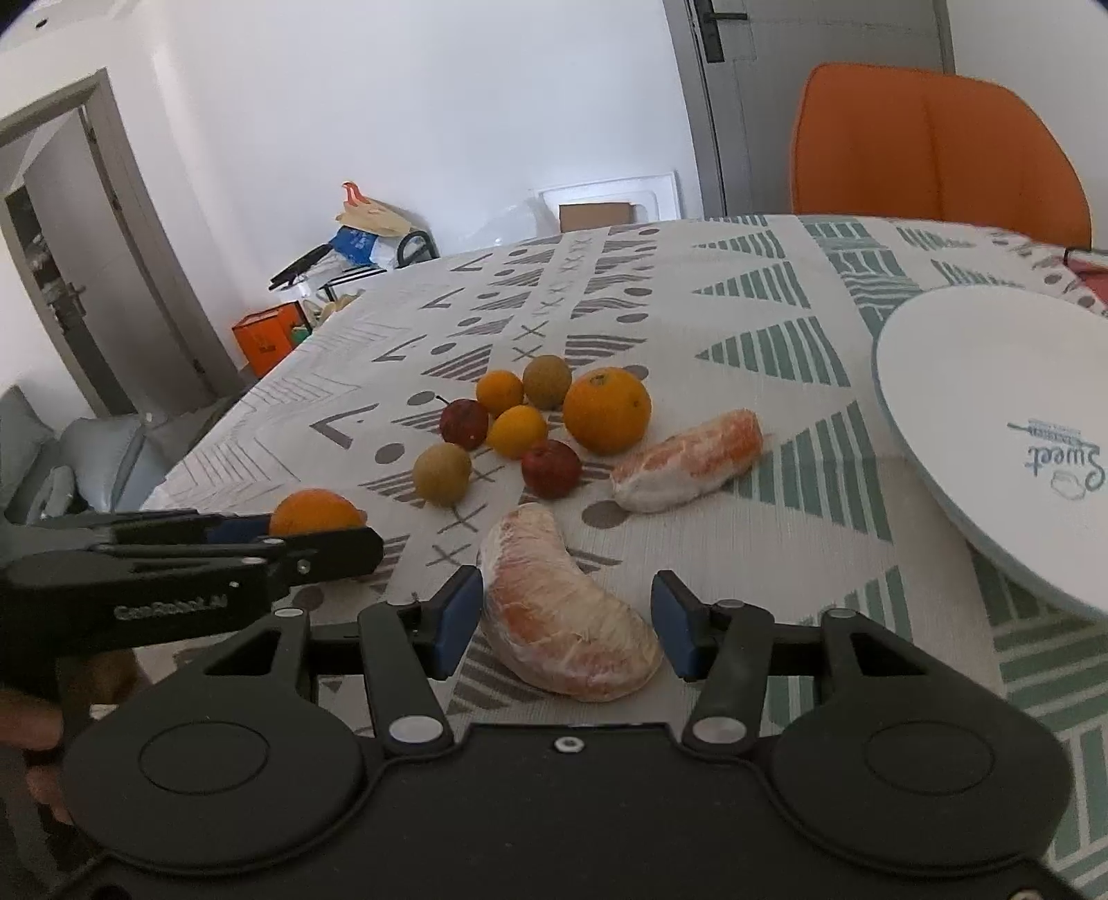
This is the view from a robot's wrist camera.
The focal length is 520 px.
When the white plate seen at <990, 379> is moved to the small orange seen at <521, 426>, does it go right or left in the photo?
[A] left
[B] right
[A] left

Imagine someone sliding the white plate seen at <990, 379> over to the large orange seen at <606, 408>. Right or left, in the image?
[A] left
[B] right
[A] left

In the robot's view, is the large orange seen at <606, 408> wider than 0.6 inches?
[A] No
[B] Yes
[B] Yes

